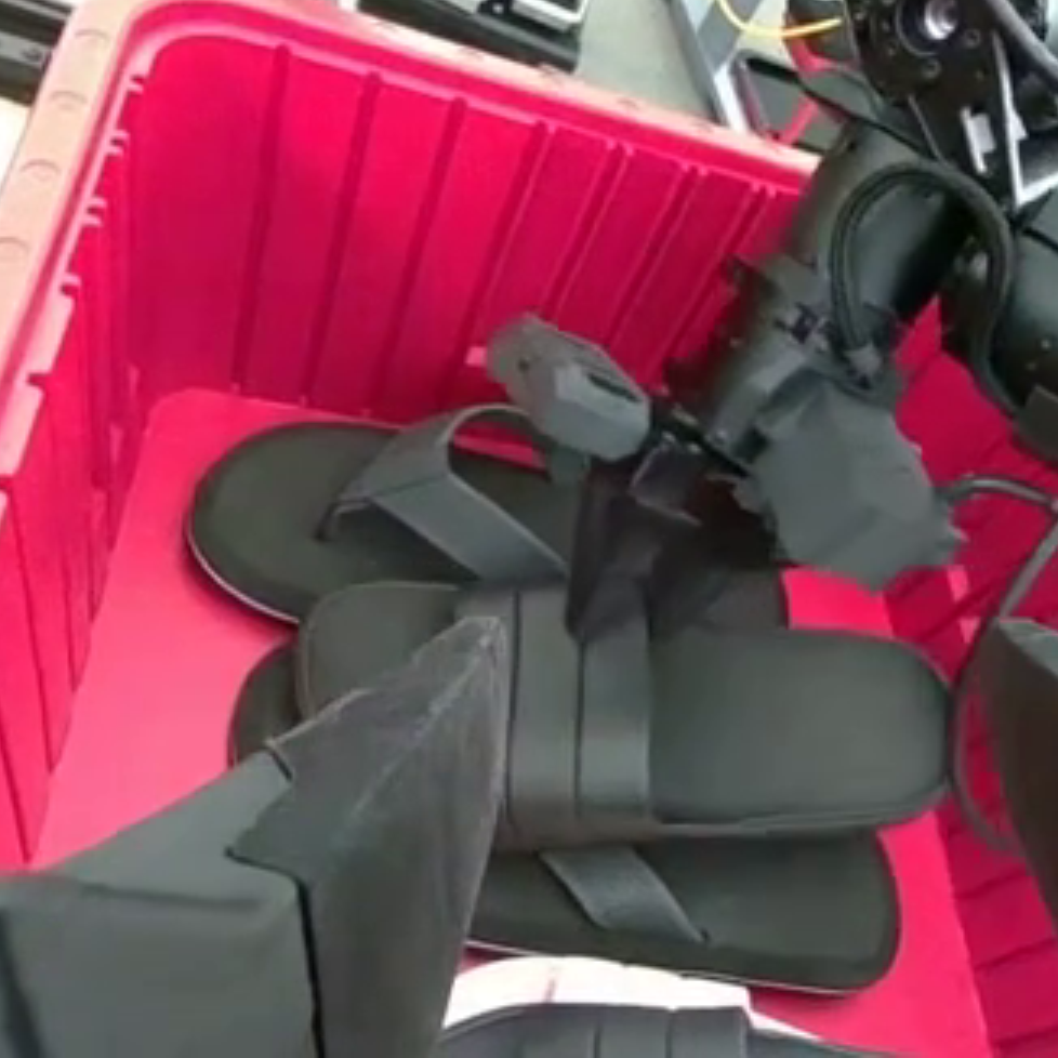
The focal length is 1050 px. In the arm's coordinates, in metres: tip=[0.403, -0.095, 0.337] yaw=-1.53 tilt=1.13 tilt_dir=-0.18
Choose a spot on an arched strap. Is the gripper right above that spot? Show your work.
Arched strap: pixel (410, 485)
Going straight down, the gripper lands: below the image
Gap right in the image ≈ 0.000 m
Gap up in the image ≈ 0.232 m
Image right, in the arm's axes = (cos(yaw), sin(yaw)) = (cos(-1.53), sin(-1.53)) = (0.041, -0.999)
Image up, in the arm's axes = (-sin(yaw), cos(yaw)) = (0.999, 0.041)
Move = gap right × image right + gap up × image up = 0.000 × (0.041, -0.999) + 0.232 × (0.999, 0.041) = (0.232, 0.010) m
New position = tip + move = (0.403, -0.095) + (0.232, 0.010) = (0.635, -0.085) m
Length of the move = √(0.232² + 0.010²) = 0.232 m
Lined up (within 0.02 m)? 0.232 ≥ 0.02, so no
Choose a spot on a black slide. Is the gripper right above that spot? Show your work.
Black slide: pixel (335, 507)
Going straight down, the gripper lands: below the image
Gap right in the image ≈ -0.024 m
Gap up in the image ≈ 0.235 m
Image right, in the arm's axes = (cos(yaw), sin(yaw)) = (cos(-1.53), sin(-1.53)) = (0.041, -0.999)
Image up, in the arm's axes = (-sin(yaw), cos(yaw)) = (0.999, 0.041)
Move = gap right × image right + gap up × image up = -0.024 × (0.041, -0.999) + 0.235 × (0.999, 0.041) = (0.234, 0.034) m
New position = tip + move = (0.403, -0.095) + (0.234, 0.034) = (0.637, -0.061) m
Length of the move = √(0.234² + 0.034²) = 0.236 m
Lined up (within 0.02 m)? 0.236 ≥ 0.02, so no
